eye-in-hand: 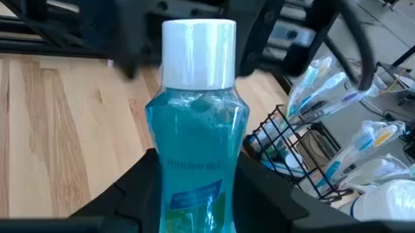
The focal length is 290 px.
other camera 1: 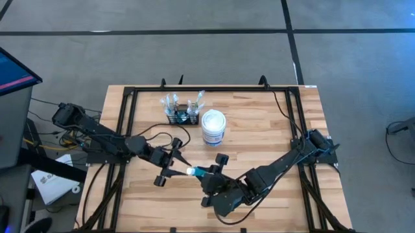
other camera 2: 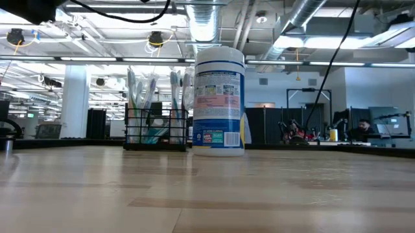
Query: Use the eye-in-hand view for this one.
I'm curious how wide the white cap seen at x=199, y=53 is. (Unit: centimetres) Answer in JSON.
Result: {"estimate_cm": 2.3}
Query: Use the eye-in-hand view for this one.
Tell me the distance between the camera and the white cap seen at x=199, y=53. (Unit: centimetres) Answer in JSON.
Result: {"estimate_cm": 8.7}
